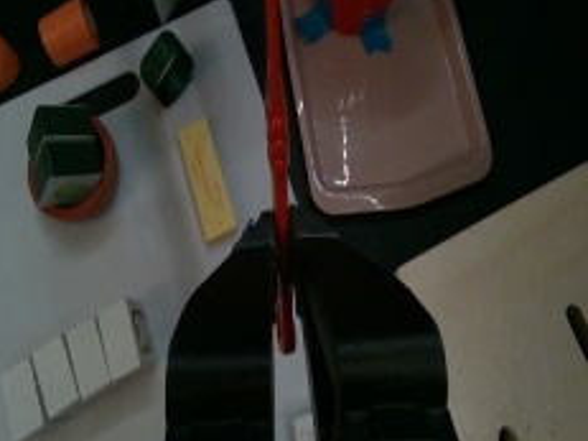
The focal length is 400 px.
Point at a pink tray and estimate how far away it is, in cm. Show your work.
Pixel: (406, 128)
Edges: (290, 74), (460, 44)
Size in pixels = √((460 − 290)² + (74 − 44)²) = 173 px
Actual size ≈ 14.6 cm
Depth = focal length × actual size / size in pixels = 400 × 14.6 / 173 = 33.8 cm
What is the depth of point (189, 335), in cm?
7.6
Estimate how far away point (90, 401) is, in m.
0.278
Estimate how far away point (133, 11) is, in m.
0.377
